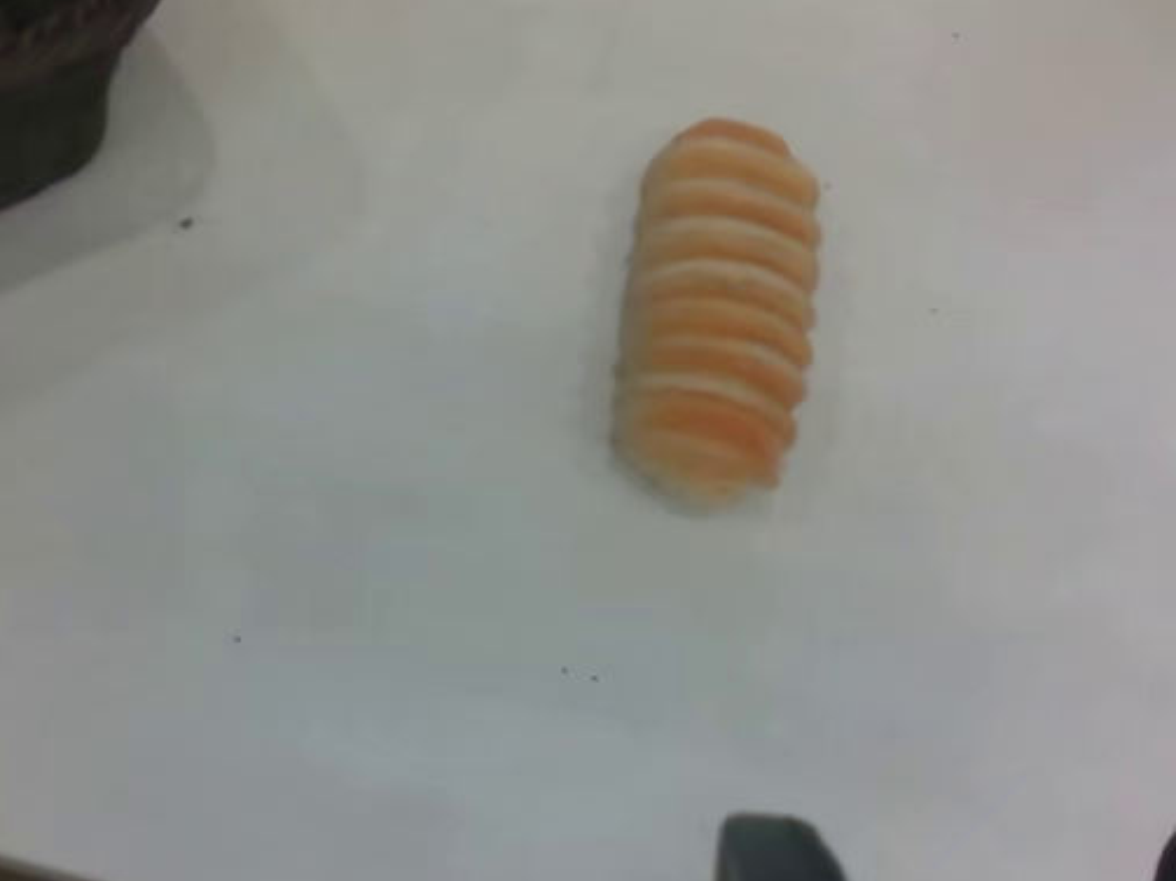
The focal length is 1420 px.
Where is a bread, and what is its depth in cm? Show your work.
Position in the image: (716, 307)
Endpoints: (625, 303), (813, 323)
Apparent size = √((813 − 625)² + (323 − 303)²) = 189 px
Real size ≈ 6.2 cm
Depth = focal length × real size ÷ apparent size = 1420 × 6.2 ÷ 189 = 46.6 cm
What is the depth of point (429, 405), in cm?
49.5
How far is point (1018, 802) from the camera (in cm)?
43.4
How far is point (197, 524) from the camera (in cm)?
47.4
